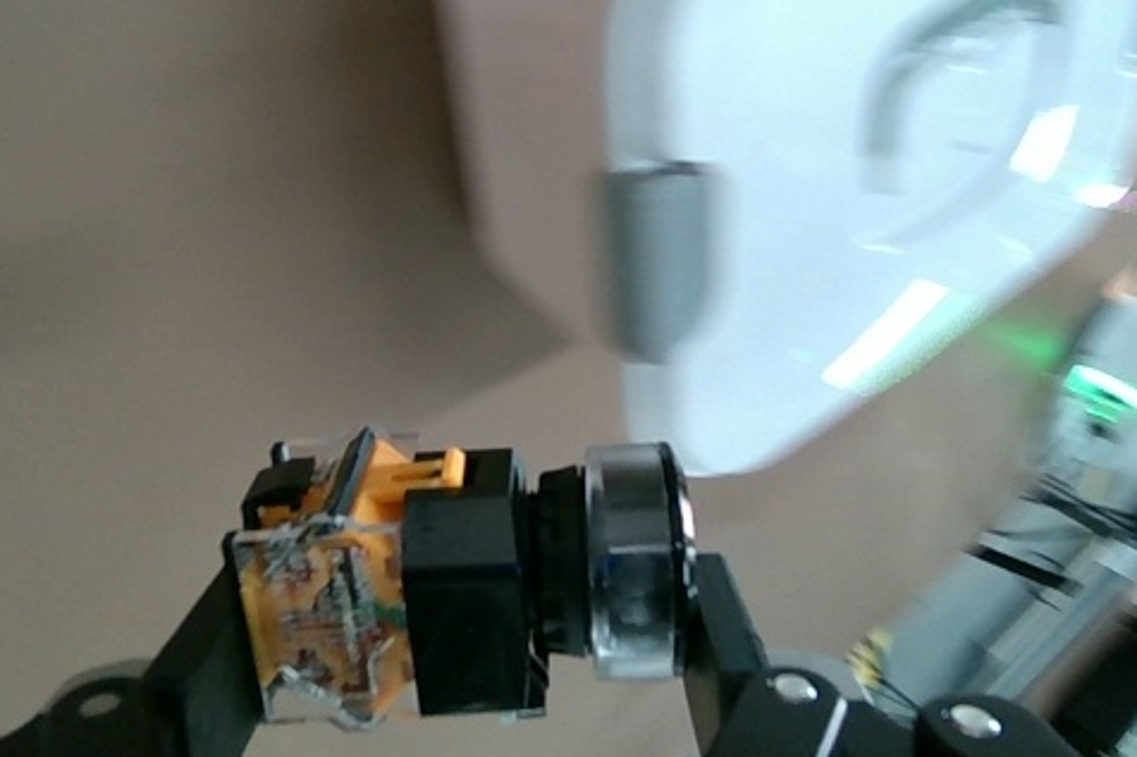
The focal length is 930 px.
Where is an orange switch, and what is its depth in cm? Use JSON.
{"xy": [459, 579], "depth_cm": 12.7}
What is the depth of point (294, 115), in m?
0.358
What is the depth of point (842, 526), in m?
0.811
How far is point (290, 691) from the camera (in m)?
0.137
